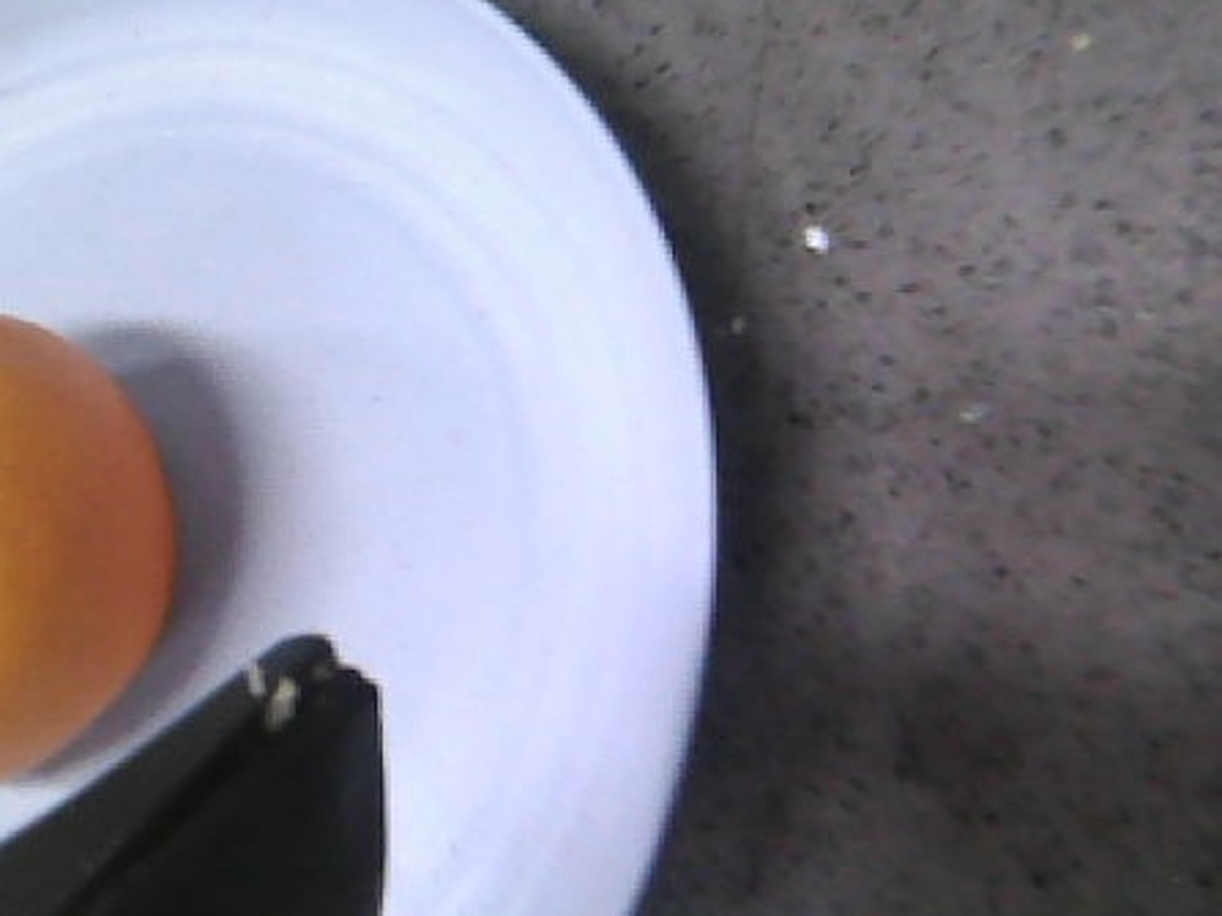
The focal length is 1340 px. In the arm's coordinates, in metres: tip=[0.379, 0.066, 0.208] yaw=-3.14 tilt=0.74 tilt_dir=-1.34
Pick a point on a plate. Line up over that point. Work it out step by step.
Plate: at (233, 146)
Where the gripper would land: (939, 780)
Gap right in the image ≈ -0.123 m
Gap up in the image ≈ 0.115 m
Image right, in the arm's axes = (cos(yaw), sin(yaw)) = (cos(-3.14), sin(-3.14)) = (-1.000, -0.002)
Image up, in the arm's axes = (-sin(yaw), cos(yaw)) = (0.002, -1.000)
Move = gap right * image right + gap up * image up = -0.123 * (-1.000, -0.002) + 0.115 * (0.002, -1.000) = (0.123, -0.115) m
Target = tip + move = (0.379, 0.066) + (0.123, -0.115) = (0.502, -0.049) m
Distance to move = sqrt(0.123^2 + (-0.115)^2) = 0.168 m
Lined up before the move (within 0.02 m)? 0.168 >= 0.02, so no
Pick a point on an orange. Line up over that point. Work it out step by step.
Orange: at (39, 501)
Where the gripper would land: (939, 780)
Gap right in the image ≈ -0.116 m
Gap up in the image ≈ 0.037 m
Image right, in the arm's axes = (cos(yaw), sin(yaw)) = (cos(-3.14), sin(-3.14)) = (-1.000, -0.002)
Image up, in the arm's axes = (-sin(yaw), cos(yaw)) = (0.002, -1.000)
Move = gap right * image right + gap up * image up = -0.116 * (-1.000, -0.002) + 0.037 * (0.002, -1.000) = (0.116, -0.037) m
Target = tip + move = (0.379, 0.066) + (0.116, -0.037) = (0.495, 0.029) m
Distance to move = sqrt(0.116^2 + (-0.037)^2) = 0.122 m
Lined up before the move (within 0.02 m)? 0.122 >= 0.02, so no
